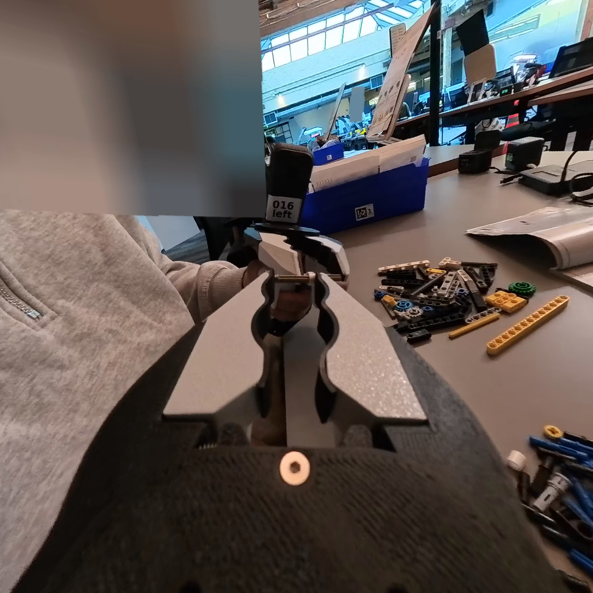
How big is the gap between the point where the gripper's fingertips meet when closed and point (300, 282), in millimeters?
6

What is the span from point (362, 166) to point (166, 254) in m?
4.088

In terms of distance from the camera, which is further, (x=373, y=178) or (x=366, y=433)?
(x=373, y=178)

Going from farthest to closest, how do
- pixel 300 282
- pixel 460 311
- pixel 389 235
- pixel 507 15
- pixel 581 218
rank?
pixel 507 15 > pixel 389 235 > pixel 581 218 > pixel 460 311 > pixel 300 282

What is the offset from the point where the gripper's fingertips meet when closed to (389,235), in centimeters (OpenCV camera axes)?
(18.2, -10.6, 33.7)

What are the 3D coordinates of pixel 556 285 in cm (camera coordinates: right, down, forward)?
(27.2, -1.2, 26.0)

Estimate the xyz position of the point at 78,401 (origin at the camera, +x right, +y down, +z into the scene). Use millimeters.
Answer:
(-146, 70, 167)

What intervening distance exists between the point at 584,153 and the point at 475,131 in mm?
2847

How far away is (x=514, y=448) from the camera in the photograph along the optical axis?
156 millimetres

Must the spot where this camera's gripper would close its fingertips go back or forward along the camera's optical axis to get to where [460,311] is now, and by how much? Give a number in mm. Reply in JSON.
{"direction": "forward", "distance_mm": 104}

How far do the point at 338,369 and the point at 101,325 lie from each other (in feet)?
0.708

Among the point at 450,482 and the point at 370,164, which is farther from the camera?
the point at 370,164

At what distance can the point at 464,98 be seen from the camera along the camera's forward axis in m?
2.975

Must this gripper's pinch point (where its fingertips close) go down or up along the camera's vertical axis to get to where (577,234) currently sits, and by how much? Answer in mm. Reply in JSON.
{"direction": "up", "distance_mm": 51}

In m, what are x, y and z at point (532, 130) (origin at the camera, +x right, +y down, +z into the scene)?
(2.000, -1.407, 2.104)

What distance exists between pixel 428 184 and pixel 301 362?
70.3 centimetres

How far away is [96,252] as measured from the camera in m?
0.224

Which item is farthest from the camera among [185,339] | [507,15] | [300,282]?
[507,15]

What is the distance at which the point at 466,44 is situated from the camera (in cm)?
207.2

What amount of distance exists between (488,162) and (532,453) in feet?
2.541

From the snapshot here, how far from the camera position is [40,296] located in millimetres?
177

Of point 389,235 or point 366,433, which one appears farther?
point 389,235

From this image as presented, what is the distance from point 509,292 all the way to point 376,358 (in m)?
0.277

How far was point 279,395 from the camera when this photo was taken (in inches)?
9.83

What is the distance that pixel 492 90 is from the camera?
7.534 ft

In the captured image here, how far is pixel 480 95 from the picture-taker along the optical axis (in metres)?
2.183

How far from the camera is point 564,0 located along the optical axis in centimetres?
412.1
